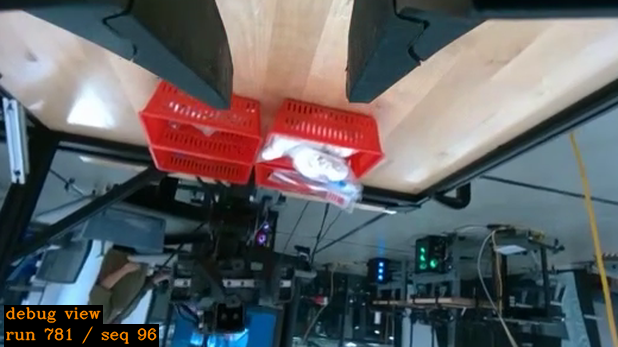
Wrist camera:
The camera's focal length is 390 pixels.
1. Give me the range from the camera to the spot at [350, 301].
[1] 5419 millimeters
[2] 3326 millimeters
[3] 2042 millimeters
1
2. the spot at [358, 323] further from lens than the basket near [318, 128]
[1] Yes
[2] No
1
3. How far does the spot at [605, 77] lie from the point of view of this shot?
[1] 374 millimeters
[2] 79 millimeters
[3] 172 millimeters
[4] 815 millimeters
1
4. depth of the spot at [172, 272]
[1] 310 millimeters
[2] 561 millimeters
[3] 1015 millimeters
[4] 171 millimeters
2
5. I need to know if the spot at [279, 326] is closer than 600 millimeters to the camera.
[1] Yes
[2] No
2
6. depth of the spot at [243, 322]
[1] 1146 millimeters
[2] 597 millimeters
2
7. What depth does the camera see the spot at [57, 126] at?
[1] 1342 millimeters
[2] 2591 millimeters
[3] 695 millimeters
3
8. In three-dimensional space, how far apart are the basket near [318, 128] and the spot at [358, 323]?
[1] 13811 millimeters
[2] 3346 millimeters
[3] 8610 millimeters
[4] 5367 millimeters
4
